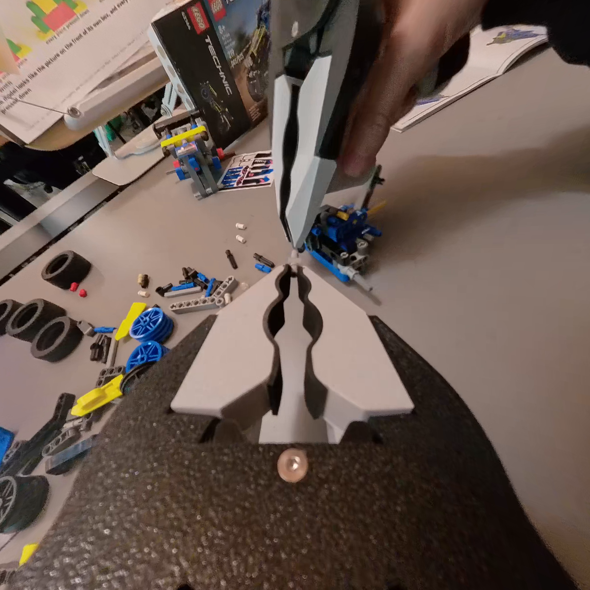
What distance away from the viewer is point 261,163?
1.072 feet

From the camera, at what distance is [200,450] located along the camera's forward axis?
0.173ft

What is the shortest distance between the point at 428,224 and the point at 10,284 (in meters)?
0.52

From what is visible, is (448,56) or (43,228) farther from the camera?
(43,228)

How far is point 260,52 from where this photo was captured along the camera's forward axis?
349 mm

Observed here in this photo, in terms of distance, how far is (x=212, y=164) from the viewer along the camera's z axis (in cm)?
31.9

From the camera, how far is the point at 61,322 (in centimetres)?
24.5

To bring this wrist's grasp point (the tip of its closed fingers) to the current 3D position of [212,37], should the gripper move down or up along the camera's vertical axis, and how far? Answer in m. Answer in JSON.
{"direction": "up", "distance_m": 0.296}

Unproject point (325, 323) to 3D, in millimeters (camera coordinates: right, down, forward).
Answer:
(11, 11, 92)

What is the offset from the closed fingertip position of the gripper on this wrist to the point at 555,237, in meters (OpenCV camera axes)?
(0.177, -0.024, 0.016)

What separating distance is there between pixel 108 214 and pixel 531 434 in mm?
504

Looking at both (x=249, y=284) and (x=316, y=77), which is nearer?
(x=316, y=77)

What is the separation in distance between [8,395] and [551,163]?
0.52 meters

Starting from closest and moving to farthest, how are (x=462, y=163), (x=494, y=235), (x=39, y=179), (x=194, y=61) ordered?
(x=494, y=235), (x=462, y=163), (x=194, y=61), (x=39, y=179)

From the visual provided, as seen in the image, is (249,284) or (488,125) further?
(488,125)

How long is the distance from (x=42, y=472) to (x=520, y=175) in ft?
1.42

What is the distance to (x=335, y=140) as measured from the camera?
130mm

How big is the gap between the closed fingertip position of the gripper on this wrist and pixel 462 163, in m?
0.20

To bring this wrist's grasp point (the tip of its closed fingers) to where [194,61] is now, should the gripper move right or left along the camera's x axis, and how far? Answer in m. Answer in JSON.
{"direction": "left", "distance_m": 0.120}

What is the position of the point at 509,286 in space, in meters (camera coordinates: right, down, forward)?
(0.139, -0.006, 0.160)

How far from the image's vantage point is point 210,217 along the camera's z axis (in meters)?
0.29

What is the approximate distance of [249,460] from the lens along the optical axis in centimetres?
5.1

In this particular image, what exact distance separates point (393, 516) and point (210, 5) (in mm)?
458

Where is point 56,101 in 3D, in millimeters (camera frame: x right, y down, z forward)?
(-288, -234, 299)

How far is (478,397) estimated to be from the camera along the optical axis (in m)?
0.13

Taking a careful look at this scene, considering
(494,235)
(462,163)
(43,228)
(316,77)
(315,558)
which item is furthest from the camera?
(43,228)

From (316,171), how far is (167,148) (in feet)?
0.78
